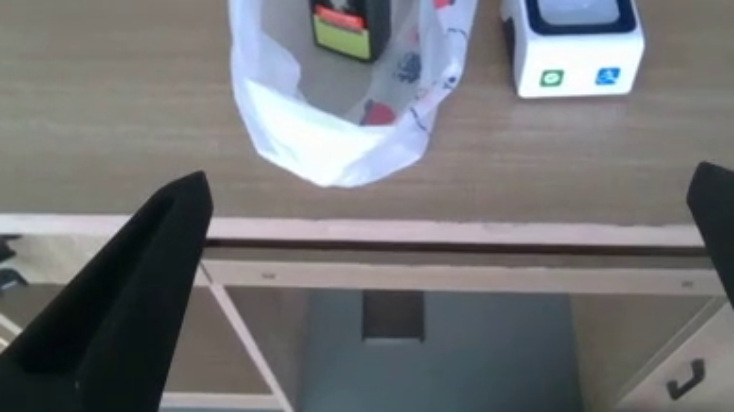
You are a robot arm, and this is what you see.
Pixel [524, 395] and the bag near [333, 129]: which is further from the camera?
(1) pixel [524, 395]
(2) the bag near [333, 129]
1
Does pixel [570, 377] fall at a range of less than 20 in from the camera?
(1) Yes
(2) No
2
Looking at this photo, what's the depth of pixel [38, 31]?
(1) 44.6 in
(2) 22.1 in
2
What is the direct line distance between the bag near [333, 129] and pixel [38, 31]?
(1) 13.5 in
(2) 22.7 in
1
Distance from pixel [299, 352] to pixel [570, 377]?
(1) 10.9 in
(2) 18.7 in
2
how far away is pixel [269, 248] from the camera in this shot
(1) 85.7 in
(2) 53.8 in
(3) 33.8 in
(4) 21.2 in
4
Pixel [299, 352] vs pixel [369, 259]: is the first one nearer the camera?
(1) No
(2) Yes
1
What depth would a depth sensor at the camera report for pixel [691, 305]?
(1) 38.1 in
(2) 17.2 in
(3) 25.6 in
3
